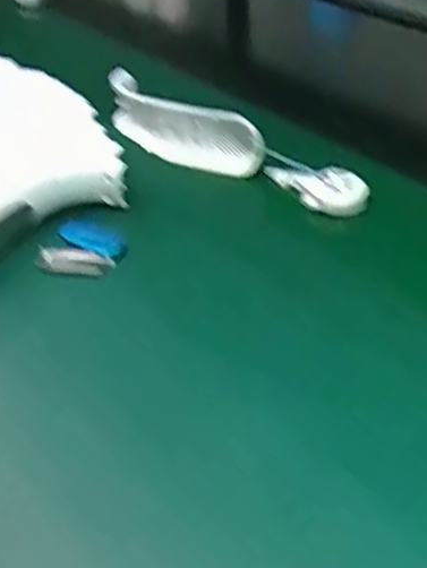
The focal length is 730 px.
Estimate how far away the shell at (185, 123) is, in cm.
68.8
